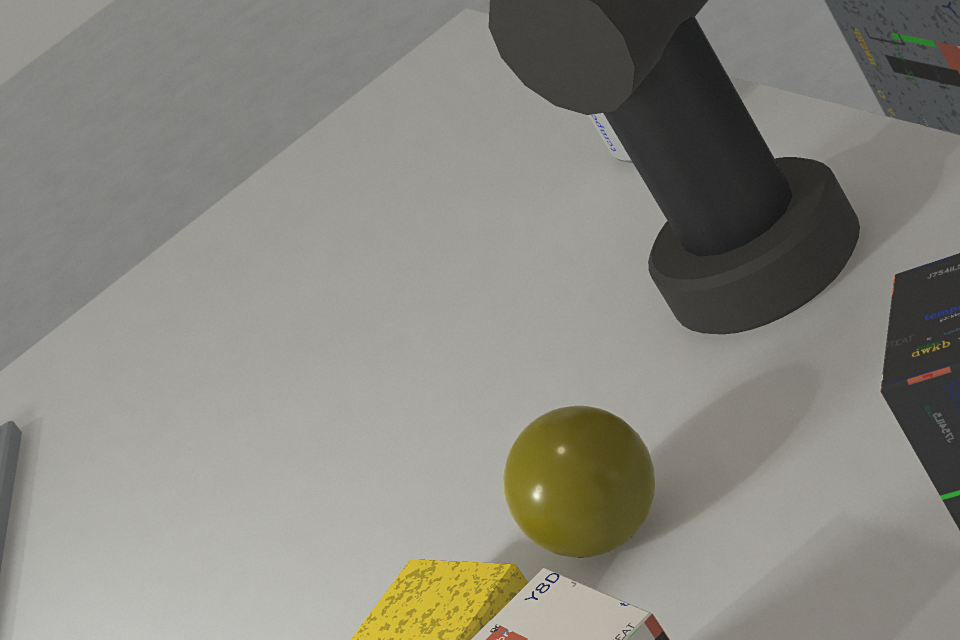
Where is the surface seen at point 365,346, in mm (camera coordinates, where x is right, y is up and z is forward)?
(-65, -15, 1298)

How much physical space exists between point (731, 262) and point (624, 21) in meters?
0.140

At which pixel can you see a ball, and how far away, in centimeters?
(579, 481), 96.8 centimeters

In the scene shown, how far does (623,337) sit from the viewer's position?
115.2 centimetres

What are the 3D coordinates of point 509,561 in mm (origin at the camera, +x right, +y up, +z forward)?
(14, -111, 1044)

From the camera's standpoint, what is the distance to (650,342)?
3.720 feet

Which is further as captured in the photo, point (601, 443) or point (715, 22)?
point (715, 22)

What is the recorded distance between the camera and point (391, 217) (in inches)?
56.03

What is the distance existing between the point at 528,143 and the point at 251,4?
3469mm

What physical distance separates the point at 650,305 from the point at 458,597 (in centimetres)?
23.9

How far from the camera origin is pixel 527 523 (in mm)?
985

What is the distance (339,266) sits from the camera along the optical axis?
1405 mm

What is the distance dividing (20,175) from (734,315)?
3.770 metres

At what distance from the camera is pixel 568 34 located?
1.023 metres

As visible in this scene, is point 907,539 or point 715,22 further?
point 715,22

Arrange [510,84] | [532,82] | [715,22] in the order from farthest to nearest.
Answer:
[715,22] → [510,84] → [532,82]

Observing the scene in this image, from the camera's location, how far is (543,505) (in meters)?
0.974

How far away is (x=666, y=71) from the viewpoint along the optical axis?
3.426ft
